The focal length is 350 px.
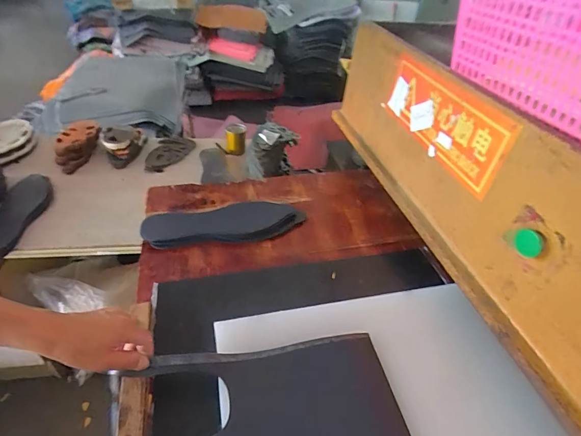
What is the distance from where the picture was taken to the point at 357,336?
563 millimetres

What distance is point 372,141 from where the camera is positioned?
38.60 inches

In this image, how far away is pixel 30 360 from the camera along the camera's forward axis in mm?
1225

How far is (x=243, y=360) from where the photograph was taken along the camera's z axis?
52.7 cm

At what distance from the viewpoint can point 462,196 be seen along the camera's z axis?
62.1cm

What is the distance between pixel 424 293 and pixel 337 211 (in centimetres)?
29.5

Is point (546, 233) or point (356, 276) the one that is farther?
point (356, 276)

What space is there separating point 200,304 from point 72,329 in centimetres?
24.3

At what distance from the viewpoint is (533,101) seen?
19.75 inches

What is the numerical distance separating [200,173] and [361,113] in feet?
1.827

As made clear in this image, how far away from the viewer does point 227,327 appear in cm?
57.9

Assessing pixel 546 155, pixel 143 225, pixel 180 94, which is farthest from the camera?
pixel 180 94

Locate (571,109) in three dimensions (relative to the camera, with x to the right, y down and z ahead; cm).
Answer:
(36.0, -14.0, 45.3)

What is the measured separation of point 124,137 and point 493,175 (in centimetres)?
111.8

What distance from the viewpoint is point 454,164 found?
2.056 feet

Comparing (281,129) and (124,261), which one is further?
(124,261)

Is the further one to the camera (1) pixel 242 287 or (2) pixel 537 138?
(1) pixel 242 287

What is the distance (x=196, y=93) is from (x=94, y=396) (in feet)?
6.511

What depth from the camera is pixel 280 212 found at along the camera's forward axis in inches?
32.18

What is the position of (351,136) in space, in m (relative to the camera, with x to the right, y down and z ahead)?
(0.175, -0.235, 1.016)

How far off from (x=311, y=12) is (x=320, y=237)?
2318 mm

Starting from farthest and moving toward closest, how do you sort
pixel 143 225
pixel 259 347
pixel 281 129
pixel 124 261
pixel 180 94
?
1. pixel 180 94
2. pixel 124 261
3. pixel 281 129
4. pixel 143 225
5. pixel 259 347

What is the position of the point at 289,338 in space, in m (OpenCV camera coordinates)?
(-0.001, 0.191, 0.559)
